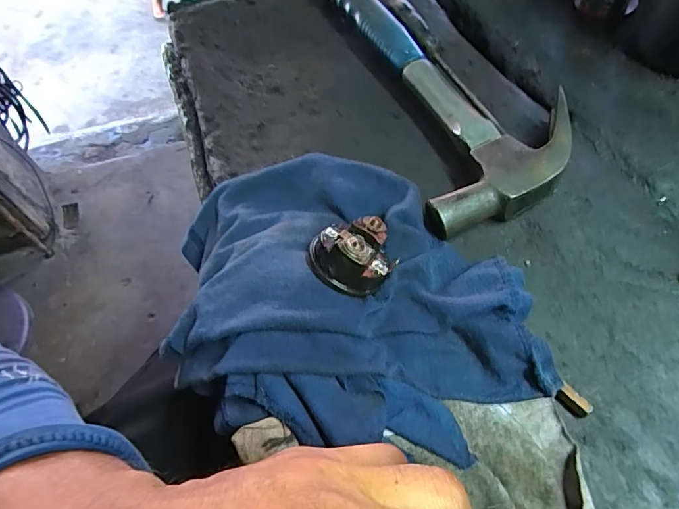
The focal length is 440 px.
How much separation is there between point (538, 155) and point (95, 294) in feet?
4.520

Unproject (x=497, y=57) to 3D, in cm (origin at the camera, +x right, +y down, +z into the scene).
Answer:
(14.9, -18.6, 40.7)

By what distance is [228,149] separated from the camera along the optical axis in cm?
35.4

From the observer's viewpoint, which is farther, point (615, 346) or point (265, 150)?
point (265, 150)

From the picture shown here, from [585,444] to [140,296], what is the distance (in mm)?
1293

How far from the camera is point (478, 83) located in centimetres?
36.9

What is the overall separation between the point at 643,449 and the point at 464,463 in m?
0.087

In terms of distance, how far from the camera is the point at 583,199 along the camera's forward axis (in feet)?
0.949

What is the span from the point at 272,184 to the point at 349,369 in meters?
0.152

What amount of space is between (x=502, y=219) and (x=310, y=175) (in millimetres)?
134

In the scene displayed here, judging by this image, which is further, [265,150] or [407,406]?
[265,150]

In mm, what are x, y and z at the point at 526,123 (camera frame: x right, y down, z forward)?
(145, -102, 334)

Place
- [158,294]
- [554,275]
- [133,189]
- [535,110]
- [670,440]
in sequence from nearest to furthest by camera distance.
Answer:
[670,440] < [554,275] < [535,110] < [158,294] < [133,189]

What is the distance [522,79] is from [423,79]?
0.103 meters

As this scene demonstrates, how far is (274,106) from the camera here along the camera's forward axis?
390mm

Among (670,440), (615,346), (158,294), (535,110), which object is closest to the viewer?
(670,440)

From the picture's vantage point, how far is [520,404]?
0.217 m

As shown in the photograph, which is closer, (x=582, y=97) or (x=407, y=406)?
(x=407, y=406)

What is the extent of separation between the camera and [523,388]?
21.1cm

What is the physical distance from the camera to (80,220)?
1509 millimetres

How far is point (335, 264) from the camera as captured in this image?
0.237 metres

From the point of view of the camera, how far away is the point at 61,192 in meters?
1.580

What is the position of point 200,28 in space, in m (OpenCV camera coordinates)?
(-0.144, -0.234, 0.459)
